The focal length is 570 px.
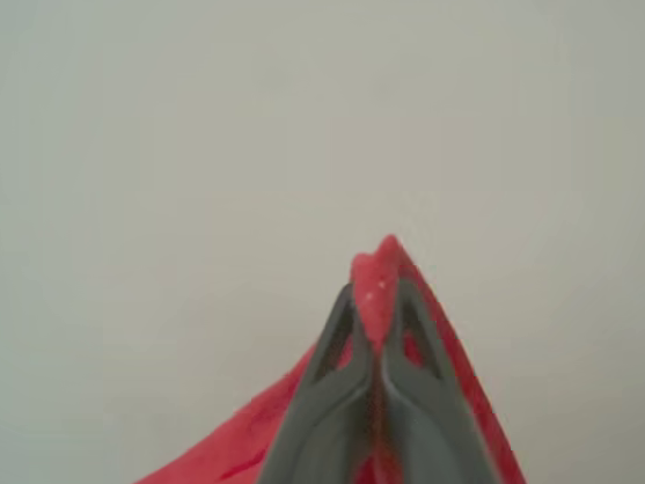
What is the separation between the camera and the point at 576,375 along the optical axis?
0.346 m

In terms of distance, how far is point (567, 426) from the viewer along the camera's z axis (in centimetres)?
35.5

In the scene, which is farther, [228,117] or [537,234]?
[228,117]

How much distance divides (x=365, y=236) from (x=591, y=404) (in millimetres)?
185

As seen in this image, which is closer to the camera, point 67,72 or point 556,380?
point 556,380

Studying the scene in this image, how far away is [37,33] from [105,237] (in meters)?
0.149

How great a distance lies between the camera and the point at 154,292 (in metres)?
0.456

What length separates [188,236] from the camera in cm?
43.1

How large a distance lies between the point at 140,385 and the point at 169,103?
0.228 meters

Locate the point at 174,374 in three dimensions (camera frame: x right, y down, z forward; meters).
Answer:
(-0.117, 0.106, 0.469)

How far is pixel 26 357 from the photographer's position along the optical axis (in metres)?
0.528

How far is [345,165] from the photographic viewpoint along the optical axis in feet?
1.219

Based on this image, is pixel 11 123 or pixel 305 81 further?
pixel 11 123

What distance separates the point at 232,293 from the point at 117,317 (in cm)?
10.9

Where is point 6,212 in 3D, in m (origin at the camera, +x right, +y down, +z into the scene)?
(-0.249, -0.023, 0.491)

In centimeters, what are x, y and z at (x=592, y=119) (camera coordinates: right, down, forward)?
(15.1, -7.0, 30.9)

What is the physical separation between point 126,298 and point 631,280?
0.367m

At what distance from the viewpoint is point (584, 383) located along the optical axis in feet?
1.131

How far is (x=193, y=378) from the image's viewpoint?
46.1cm

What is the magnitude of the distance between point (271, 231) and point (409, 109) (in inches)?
4.98

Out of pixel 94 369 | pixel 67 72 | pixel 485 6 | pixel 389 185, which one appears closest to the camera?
pixel 485 6

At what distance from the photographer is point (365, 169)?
1.205 ft

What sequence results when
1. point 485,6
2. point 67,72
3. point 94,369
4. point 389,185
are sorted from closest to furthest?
point 485,6
point 389,185
point 67,72
point 94,369
